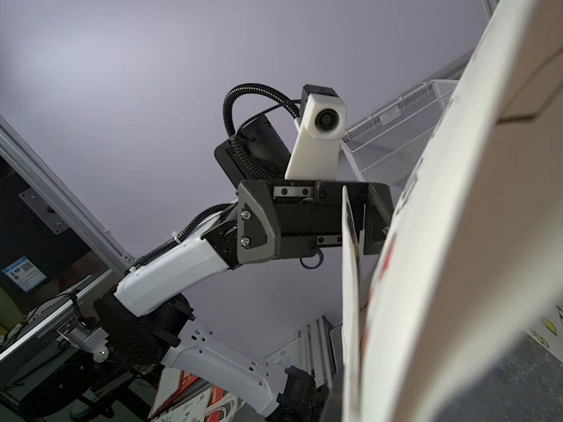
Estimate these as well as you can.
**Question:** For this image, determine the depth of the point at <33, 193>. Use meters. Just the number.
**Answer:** 0.893

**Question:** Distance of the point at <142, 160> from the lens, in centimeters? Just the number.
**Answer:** 78.6

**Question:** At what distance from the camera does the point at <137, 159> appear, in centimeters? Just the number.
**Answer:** 78.6

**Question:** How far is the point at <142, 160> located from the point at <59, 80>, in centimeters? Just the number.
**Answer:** 19.4

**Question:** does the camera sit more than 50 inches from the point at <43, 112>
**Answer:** No

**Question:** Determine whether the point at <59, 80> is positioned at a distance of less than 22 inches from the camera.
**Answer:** No

